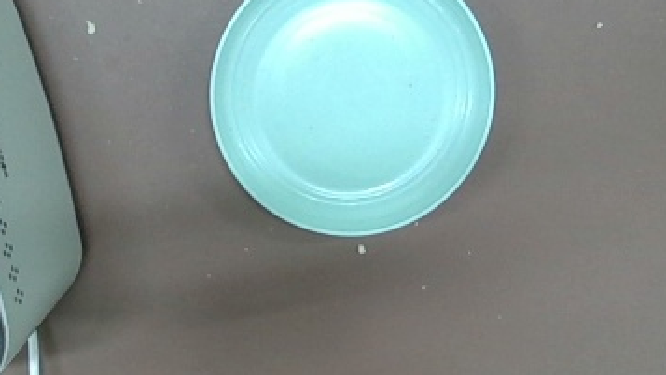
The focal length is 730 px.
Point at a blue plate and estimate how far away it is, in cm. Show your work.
Position in the image: (353, 68)
Endpoints: (211, 92), (493, 92)
Apparent span = 493 - 211 = 282 px
True span ≈ 19.8 cm
Depth = focal length × true span / apparent span = 730 × 19.8 / 282 = 51.3 cm
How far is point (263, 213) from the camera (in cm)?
54.0
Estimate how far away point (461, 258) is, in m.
0.555
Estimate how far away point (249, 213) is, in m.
0.540
